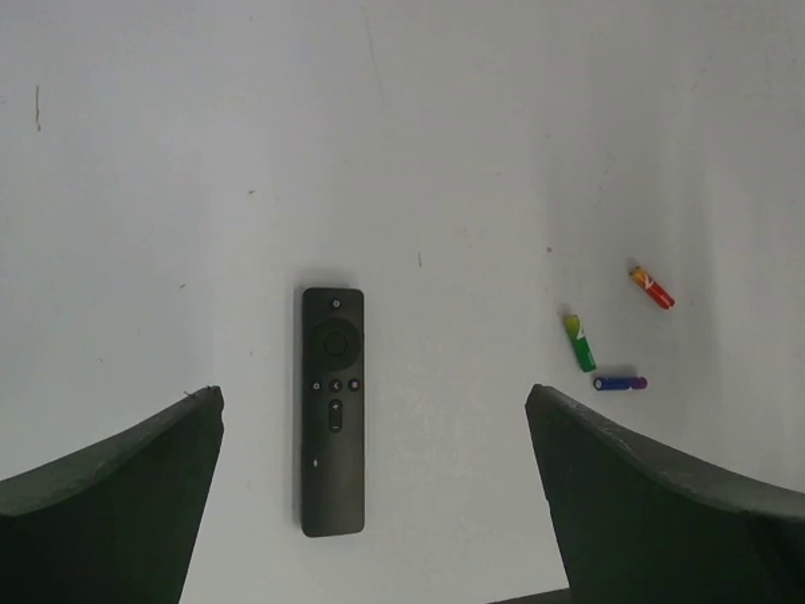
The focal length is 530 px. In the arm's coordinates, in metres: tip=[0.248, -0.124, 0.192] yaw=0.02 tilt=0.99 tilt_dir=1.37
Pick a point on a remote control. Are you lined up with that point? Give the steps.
Remote control: at (332, 312)
Going straight down, the gripper lands at: (283, 377)
Gap right in the image: about 0.028 m
Gap up in the image: about 0.040 m
Image right, in the arm's axes = (cos(yaw), sin(yaw)) = (cos(0.02), sin(0.02)) = (1.000, 0.020)
Image up, in the arm's axes = (-sin(yaw), cos(yaw)) = (-0.020, 1.000)
Move = gap right * image right + gap up * image up = 0.028 * (1.000, 0.020) + 0.040 * (-0.020, 1.000) = (0.027, 0.041) m
Target = tip + move = (0.248, -0.124) + (0.027, 0.041) = (0.275, -0.083) m
Length of the move = sqrt(0.027^2 + 0.041^2) = 0.049 m
Lined up (within 0.02 m)? 0.049 >= 0.02, so no
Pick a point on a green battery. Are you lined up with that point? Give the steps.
Green battery: at (573, 328)
Going straight down, the gripper lands at: (283, 377)
Gap right in the image: about 0.211 m
Gap up in the image: about 0.033 m
Image right, in the arm's axes = (cos(yaw), sin(yaw)) = (cos(0.02), sin(0.02)) = (1.000, 0.020)
Image up, in the arm's axes = (-sin(yaw), cos(yaw)) = (-0.020, 1.000)
Move = gap right * image right + gap up * image up = 0.211 * (1.000, 0.020) + 0.033 * (-0.020, 1.000) = (0.210, 0.037) m
Target = tip + move = (0.248, -0.124) + (0.210, 0.037) = (0.458, -0.087) m
Length of the move = sqrt(0.210^2 + 0.037^2) = 0.213 m
Lined up (within 0.02 m)? 0.213 >= 0.02, so no
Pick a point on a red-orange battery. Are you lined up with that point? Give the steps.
Red-orange battery: at (639, 275)
Going straight down, the gripper lands at: (283, 377)
Gap right in the image: about 0.274 m
Gap up in the image: about 0.075 m
Image right, in the arm's axes = (cos(yaw), sin(yaw)) = (cos(0.02), sin(0.02)) = (1.000, 0.020)
Image up, in the arm's axes = (-sin(yaw), cos(yaw)) = (-0.020, 1.000)
Move = gap right * image right + gap up * image up = 0.274 * (1.000, 0.020) + 0.075 * (-0.020, 1.000) = (0.273, 0.080) m
Target = tip + move = (0.248, -0.124) + (0.273, 0.080) = (0.521, -0.044) m
Length of the move = sqrt(0.273^2 + 0.080^2) = 0.284 m
Lined up (within 0.02 m)? 0.284 >= 0.02, so no
